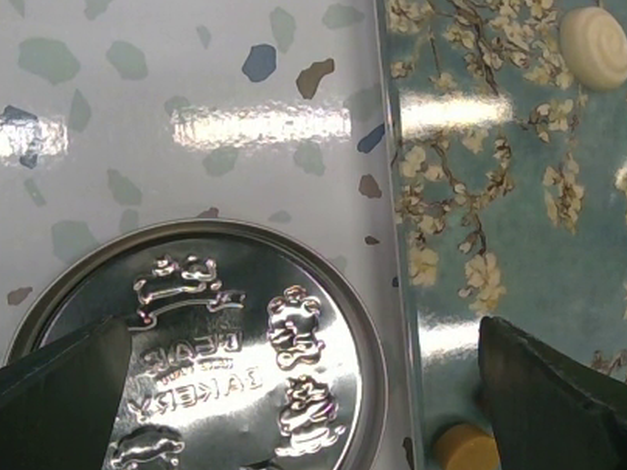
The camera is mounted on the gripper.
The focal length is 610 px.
3D dist pixel [405, 27] to the embossed silver tin lid seen at [216, 424]	173 mm
camera proximity pixel [45, 399] vs pixel [421, 95]	pixel [45, 399]
the embossed silver tin lid seen at [216, 424] distance from viewpoint	233 mm
measured distance pixel [483, 225] to pixel [349, 352]	77 mm
pixel [154, 317] z distance from camera	225 mm
distance from pixel [421, 95] to pixel [45, 399]	186 mm
pixel [467, 335] range from camera	254 mm
